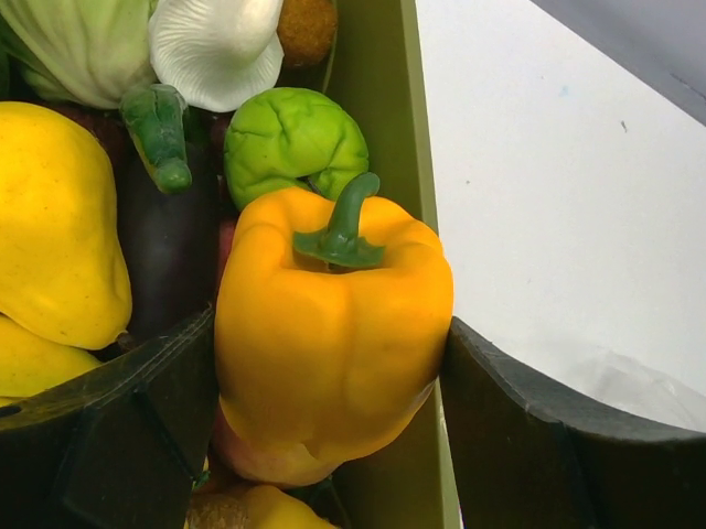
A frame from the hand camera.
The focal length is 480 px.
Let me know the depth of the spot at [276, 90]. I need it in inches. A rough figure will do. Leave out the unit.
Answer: 8
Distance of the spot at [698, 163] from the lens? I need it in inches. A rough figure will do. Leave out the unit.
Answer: 22
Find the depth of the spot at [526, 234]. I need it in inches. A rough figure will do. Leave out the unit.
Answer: 17
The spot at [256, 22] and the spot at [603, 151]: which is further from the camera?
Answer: spot at [603, 151]
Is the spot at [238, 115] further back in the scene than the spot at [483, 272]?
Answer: No
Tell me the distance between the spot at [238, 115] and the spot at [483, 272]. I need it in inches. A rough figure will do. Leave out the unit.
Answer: 11
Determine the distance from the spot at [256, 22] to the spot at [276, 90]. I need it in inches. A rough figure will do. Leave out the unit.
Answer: 1
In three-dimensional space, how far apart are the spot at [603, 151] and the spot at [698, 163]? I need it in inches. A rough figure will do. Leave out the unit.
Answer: 6
